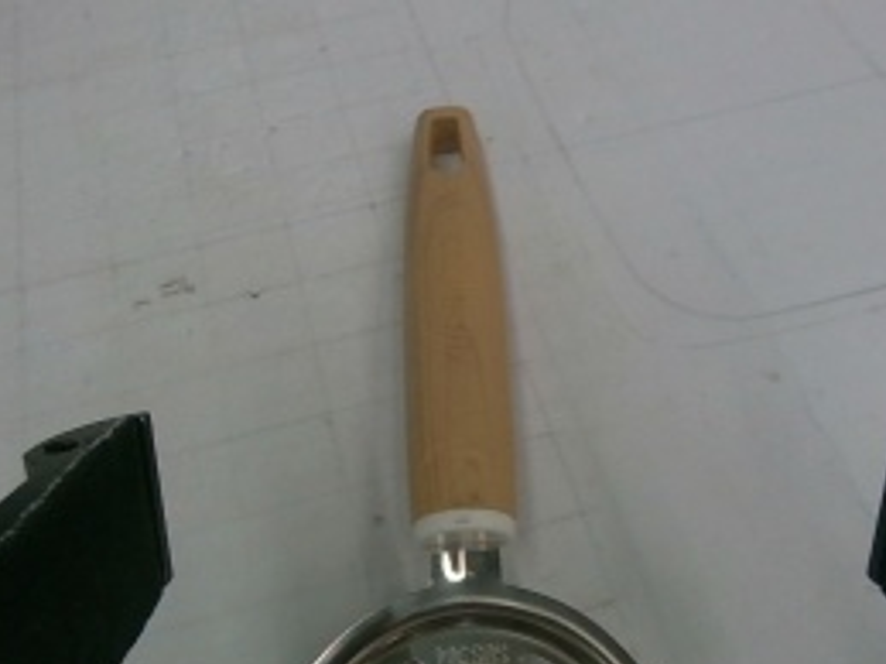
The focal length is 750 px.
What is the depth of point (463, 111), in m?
0.198
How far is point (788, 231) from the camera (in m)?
0.191
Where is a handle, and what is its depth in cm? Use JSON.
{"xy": [460, 388], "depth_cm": 15.4}
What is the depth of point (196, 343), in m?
0.183
